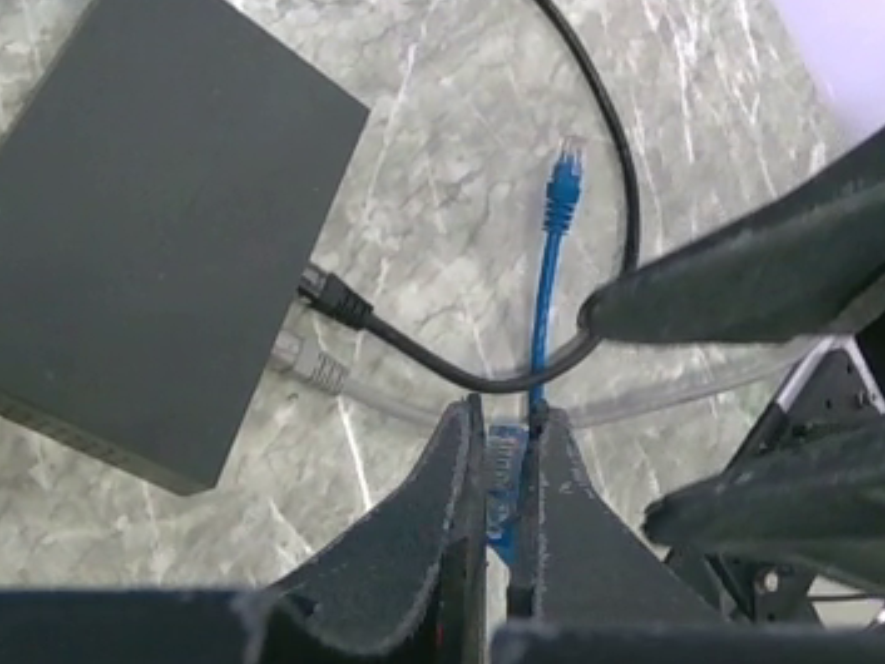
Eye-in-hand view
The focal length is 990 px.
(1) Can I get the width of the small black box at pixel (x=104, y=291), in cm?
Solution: 9.8
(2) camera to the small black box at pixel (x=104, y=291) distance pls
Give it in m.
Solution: 0.292
